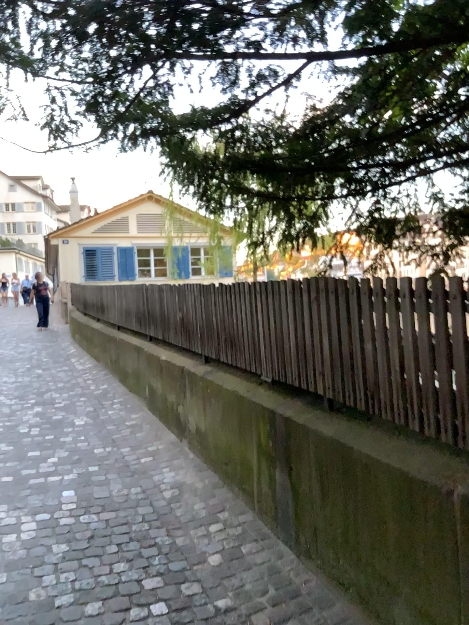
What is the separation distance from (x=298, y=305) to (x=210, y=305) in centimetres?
131

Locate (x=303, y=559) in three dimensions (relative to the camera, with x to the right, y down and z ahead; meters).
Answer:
(0.34, 1.24, 2.56)

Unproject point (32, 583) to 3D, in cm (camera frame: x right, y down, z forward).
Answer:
(-95, 131, 247)

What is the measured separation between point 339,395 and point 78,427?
3325 mm

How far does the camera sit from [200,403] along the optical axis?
400 cm

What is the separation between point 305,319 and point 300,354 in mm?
195

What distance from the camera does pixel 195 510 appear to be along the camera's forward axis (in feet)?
10.6

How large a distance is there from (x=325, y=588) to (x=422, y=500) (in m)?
0.89

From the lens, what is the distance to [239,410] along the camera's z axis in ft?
10.8

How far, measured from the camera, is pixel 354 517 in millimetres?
2129

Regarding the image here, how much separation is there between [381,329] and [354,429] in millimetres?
465

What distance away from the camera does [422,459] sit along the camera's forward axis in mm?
1856

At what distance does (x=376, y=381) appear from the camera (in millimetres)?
2148

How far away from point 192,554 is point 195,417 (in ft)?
4.69

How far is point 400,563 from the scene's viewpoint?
1867 millimetres

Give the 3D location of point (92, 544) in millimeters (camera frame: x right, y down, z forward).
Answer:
(-762, 1295, 2838)

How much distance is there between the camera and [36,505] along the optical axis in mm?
3322

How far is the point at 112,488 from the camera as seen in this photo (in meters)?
3.61
